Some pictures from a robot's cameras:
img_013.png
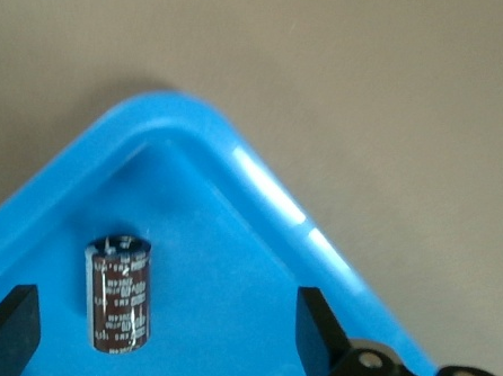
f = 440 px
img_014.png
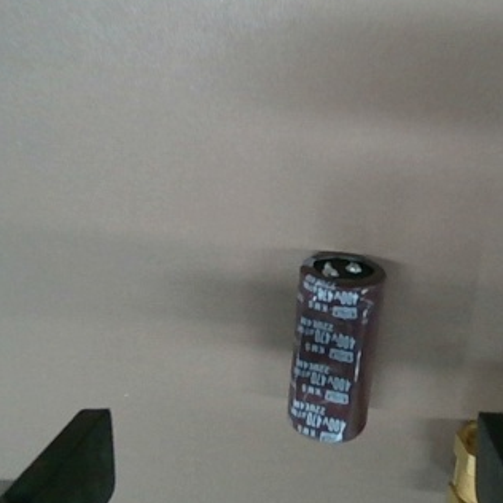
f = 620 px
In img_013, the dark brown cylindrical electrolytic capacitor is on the left.
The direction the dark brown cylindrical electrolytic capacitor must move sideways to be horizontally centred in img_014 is left.
